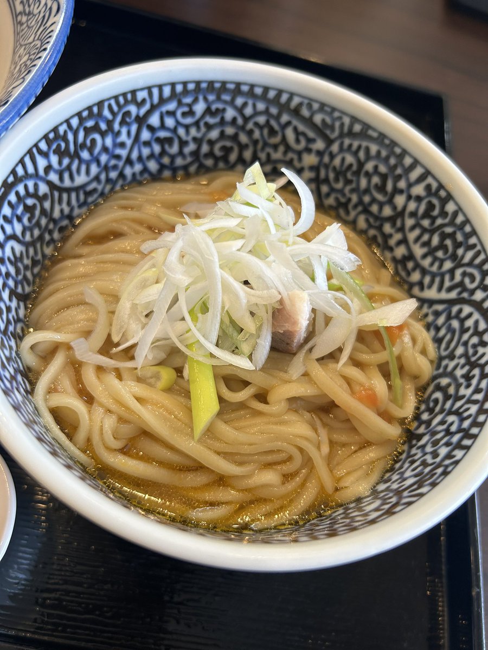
**Question:** Find out if the pork belly piece located at column 291, row 322 is farther than 47 centimetres from the camera
Reply YES or NO.
**Answer:** NO

**Question:** What distance is the shredded leek pile located at column 243, row 290 from the camera at (centimetres)? Use a full sentence.
**Answer:** Looking through the camera, the shredded leek pile located at column 243, row 290 is about 24.2 centimetres away.

**Question:** In this picture, how far from the camera is the point at column 328, row 114 (centimetres)? Use a full sentence.
**Answer:** In this image, the depth of the point at column 328, row 114 is roughly 28.8 centimetres.

**Question:** What's the distance from my viewpoint to the point at column 59, row 300 (centimetres)? Use a full sentence.
**Answer:** The z-distance from the camera to the point at column 59, row 300 is 26.9 centimetres.

